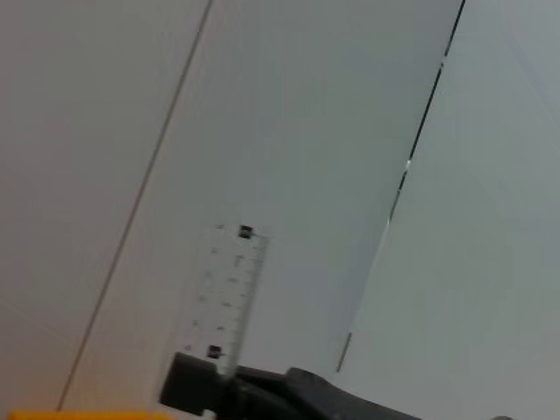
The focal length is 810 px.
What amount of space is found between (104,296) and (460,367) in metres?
0.421

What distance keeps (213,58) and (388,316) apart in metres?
0.411

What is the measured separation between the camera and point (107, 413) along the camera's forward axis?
556 millimetres

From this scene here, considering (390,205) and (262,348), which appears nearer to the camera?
(262,348)

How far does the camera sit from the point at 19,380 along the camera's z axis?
19.06 inches

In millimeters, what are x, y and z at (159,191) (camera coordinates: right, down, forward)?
(-79, -12, 540)

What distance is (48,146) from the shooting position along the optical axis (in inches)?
17.79

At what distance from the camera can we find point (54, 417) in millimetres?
505

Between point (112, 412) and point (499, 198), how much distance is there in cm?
45.0

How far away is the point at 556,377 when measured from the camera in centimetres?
77.0

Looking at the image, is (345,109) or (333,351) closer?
(345,109)

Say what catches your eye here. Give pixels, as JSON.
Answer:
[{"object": "clear ruler", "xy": [221, 301]}]

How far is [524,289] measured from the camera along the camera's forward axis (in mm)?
798

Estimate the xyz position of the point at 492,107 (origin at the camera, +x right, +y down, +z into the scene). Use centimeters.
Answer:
(22.2, -10.7, 84.0)

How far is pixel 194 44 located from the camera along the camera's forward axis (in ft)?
1.720

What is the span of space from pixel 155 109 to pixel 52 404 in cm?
19.2

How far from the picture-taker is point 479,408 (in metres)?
0.798

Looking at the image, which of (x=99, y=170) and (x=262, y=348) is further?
(x=262, y=348)
